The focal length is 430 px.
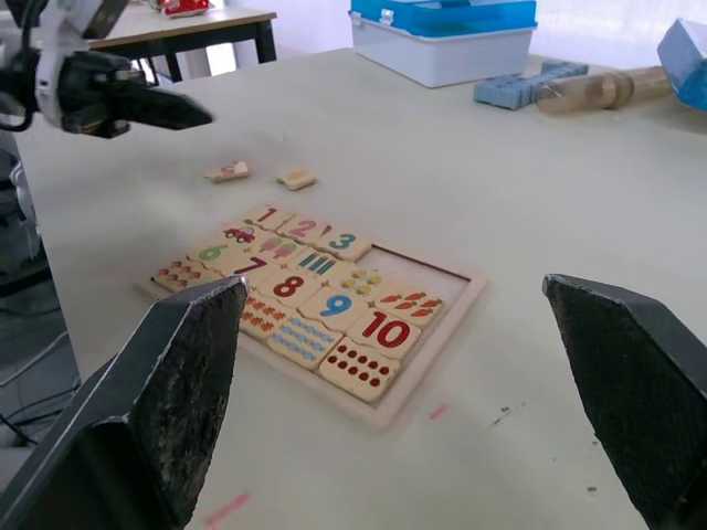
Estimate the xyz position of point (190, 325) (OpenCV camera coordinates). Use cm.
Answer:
(-2.7, 1.0, 7.2)

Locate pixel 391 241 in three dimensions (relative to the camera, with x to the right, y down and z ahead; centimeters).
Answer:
(2.8, -1.7, 31.6)

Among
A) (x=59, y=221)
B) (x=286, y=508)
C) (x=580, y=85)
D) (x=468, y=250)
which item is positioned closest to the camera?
(x=286, y=508)

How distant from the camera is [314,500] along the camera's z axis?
17.4 centimetres

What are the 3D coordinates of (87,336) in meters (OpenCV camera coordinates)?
(-0.161, 0.043, 0.259)

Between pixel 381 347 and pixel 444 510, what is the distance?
0.086m

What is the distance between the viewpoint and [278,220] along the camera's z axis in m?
0.341

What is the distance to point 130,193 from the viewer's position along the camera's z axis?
0.406 metres

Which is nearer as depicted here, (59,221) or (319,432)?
(319,432)

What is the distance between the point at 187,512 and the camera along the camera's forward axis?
0.227ft

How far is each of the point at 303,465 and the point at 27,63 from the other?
1.158 feet

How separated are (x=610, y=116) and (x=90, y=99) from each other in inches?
20.48

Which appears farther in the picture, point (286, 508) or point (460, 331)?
point (460, 331)

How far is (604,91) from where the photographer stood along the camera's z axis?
0.487m

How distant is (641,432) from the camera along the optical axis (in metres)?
0.069

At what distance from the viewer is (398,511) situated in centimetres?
16.9

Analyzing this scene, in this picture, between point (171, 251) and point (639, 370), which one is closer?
point (639, 370)

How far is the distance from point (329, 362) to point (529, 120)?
1.312 feet

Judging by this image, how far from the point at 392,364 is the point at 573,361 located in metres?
0.139

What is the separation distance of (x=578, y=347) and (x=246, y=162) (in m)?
0.408

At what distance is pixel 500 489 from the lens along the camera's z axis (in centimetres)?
17.2

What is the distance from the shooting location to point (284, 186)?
397 millimetres

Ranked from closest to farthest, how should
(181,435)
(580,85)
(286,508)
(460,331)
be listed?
(181,435) → (286,508) → (460,331) → (580,85)
